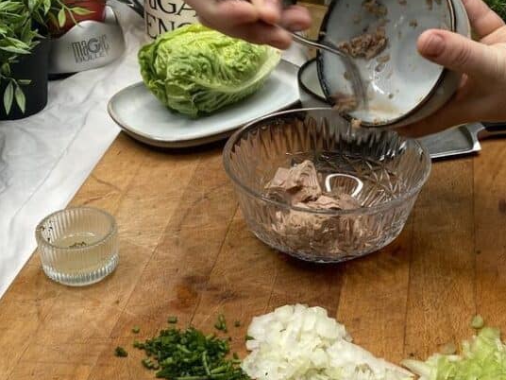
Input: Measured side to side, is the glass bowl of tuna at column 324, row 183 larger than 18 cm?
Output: no
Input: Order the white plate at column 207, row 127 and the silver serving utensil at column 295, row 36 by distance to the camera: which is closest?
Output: silver serving utensil
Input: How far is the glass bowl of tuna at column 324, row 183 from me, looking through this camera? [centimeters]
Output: 97.5
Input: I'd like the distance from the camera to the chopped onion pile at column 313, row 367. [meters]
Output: 0.804
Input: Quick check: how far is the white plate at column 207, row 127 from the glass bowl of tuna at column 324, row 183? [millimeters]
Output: 124
